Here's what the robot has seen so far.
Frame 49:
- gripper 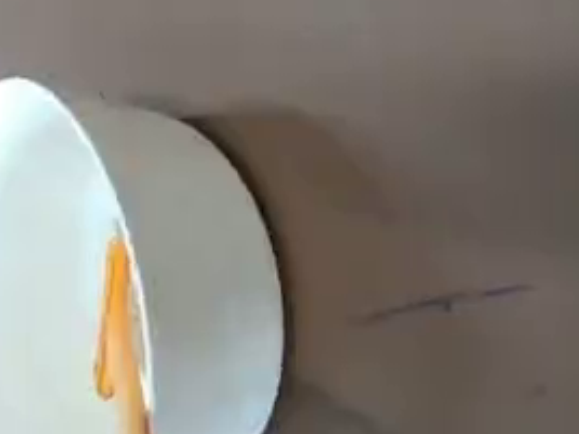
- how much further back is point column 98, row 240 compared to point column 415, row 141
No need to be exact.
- 8 cm.
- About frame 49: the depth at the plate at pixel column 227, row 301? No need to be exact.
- 17 cm.
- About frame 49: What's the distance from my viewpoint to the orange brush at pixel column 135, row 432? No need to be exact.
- 15 cm.
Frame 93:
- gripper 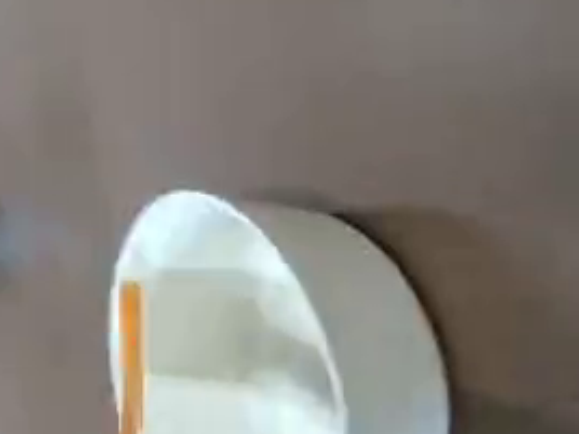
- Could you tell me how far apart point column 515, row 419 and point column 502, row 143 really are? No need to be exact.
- 7 cm.
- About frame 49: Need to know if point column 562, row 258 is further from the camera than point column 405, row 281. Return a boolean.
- False
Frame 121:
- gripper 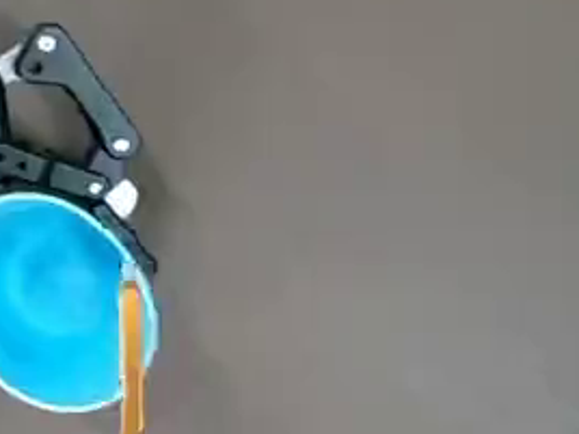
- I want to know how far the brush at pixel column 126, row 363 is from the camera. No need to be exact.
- 16 cm.
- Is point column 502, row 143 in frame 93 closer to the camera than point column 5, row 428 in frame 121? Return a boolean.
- True
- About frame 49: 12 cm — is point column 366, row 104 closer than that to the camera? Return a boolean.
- False
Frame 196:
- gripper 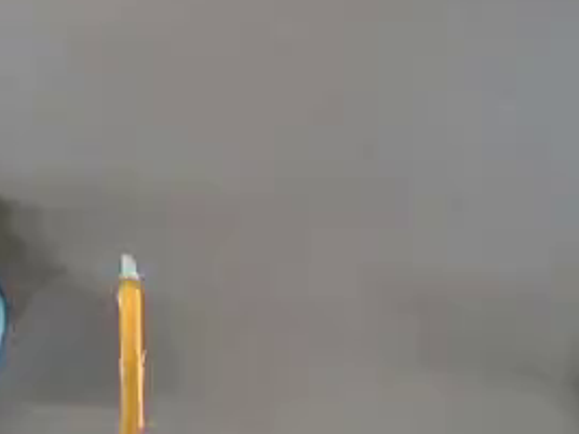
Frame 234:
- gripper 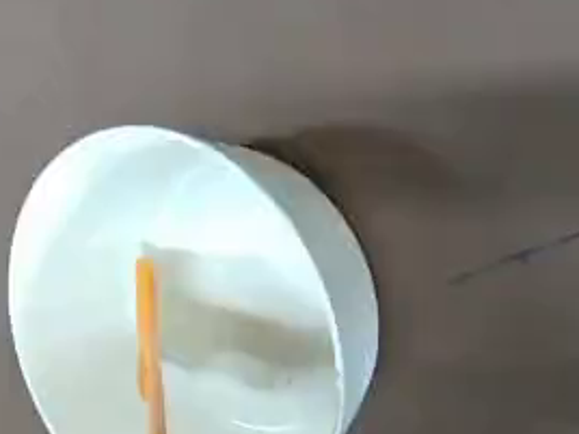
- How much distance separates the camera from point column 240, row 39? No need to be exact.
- 25 cm.
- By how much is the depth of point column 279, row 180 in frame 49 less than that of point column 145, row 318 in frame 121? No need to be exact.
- 10 cm.
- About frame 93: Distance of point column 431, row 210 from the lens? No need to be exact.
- 22 cm.
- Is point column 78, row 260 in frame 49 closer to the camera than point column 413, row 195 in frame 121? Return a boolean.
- True
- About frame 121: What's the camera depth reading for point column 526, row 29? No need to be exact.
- 41 cm.
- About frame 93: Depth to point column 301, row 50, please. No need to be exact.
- 25 cm.
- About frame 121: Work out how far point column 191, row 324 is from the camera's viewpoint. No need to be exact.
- 39 cm.
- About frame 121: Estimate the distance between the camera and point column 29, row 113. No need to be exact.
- 37 cm.
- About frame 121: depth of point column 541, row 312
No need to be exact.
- 42 cm.
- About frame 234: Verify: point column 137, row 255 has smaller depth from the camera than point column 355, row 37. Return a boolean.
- False
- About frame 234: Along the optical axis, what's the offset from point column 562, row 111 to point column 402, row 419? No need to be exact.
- 4 cm.
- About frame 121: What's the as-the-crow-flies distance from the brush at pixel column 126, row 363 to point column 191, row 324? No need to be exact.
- 22 cm.
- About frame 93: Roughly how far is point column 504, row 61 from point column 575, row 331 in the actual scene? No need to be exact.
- 6 cm.
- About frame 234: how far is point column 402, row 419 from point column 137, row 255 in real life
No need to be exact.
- 10 cm.
